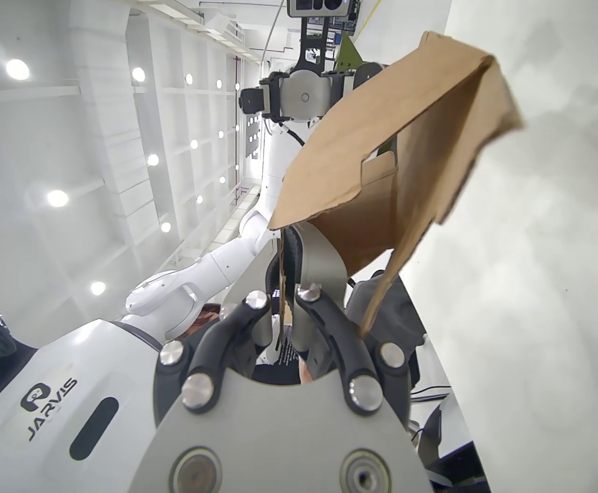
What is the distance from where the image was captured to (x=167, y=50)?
13.698 ft

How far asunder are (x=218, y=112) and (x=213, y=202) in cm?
243.3

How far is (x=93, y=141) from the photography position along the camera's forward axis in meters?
3.585

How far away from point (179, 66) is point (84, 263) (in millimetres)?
4374

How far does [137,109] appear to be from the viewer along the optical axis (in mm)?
4129

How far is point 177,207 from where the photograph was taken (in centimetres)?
514.7

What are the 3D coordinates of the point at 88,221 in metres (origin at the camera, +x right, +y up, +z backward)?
(-3.599, 0.277, -3.679)

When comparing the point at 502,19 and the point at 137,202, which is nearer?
the point at 502,19

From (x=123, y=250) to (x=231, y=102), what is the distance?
15.809ft

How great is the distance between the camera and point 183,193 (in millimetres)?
5313

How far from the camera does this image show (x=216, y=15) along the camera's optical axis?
3885 mm

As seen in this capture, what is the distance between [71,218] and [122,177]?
1.070m

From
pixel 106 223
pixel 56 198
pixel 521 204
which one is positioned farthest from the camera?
pixel 106 223

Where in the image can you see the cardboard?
(420, 139)

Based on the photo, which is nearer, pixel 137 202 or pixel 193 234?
pixel 137 202

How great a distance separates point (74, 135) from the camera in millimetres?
3262

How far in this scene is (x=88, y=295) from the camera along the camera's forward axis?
12.513 ft

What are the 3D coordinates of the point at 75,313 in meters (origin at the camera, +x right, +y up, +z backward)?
(-3.869, -1.351, -3.649)
